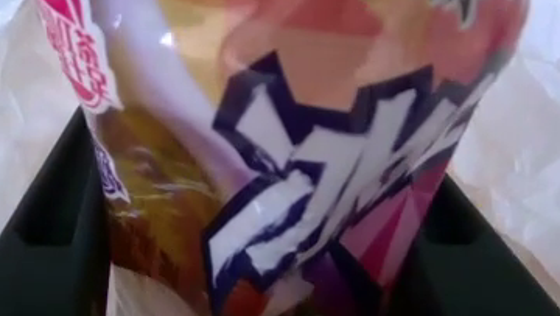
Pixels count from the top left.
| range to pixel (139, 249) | 3 in |
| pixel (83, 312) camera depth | 3 in |
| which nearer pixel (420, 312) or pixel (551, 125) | Pixel (420, 312) |
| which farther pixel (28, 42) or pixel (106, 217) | Pixel (28, 42) |
